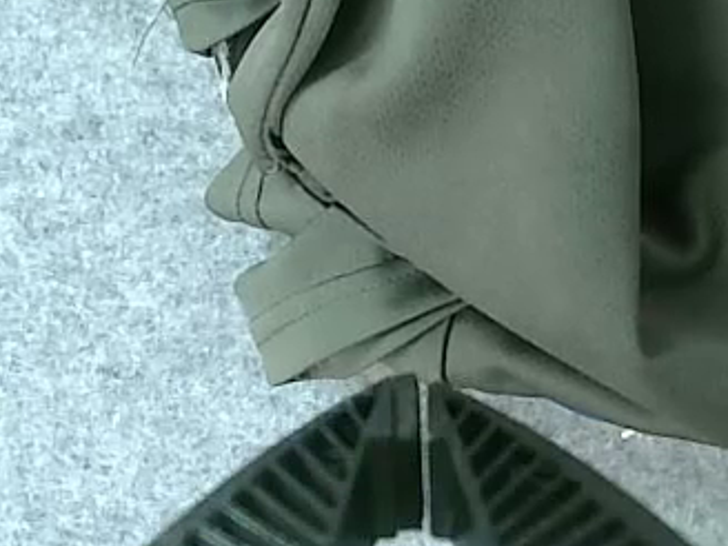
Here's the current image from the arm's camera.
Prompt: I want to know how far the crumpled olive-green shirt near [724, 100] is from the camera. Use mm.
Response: 200 millimeters

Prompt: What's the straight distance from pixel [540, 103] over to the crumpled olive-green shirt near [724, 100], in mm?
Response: 50 millimeters

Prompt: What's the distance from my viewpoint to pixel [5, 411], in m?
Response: 0.346 meters

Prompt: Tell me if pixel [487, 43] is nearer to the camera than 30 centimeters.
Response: Yes

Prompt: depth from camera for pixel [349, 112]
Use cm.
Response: 19.0 centimeters

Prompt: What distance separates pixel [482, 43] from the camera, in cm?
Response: 17.7 centimeters

